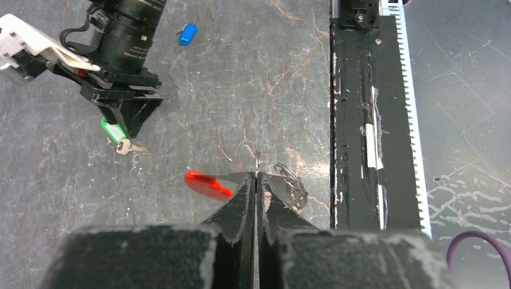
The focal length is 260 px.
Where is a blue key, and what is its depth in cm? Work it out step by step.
Location: (187, 35)
Endpoints: (182, 45), (193, 23)
Apparent size = sqrt((193 - 182)^2 + (45 - 23)^2) = 25 px
True size: about 4.7 cm
Distance from the camera = focal length * true size / apparent size = 260 * 4.7 / 25 = 48.9 cm
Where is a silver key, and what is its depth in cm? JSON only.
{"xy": [126, 147], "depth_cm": 40.6}
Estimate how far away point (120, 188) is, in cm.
38.7
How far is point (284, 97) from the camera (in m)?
0.42
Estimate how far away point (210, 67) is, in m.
0.45
